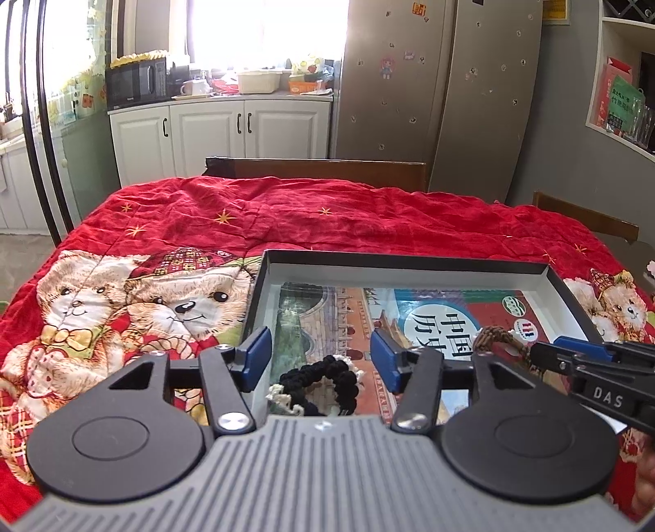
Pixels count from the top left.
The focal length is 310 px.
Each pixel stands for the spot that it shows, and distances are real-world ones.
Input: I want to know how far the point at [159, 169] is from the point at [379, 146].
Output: 131.9 cm
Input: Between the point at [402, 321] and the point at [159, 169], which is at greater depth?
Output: the point at [159, 169]
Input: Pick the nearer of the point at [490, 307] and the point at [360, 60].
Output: the point at [490, 307]
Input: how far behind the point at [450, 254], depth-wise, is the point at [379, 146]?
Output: 88.6 cm
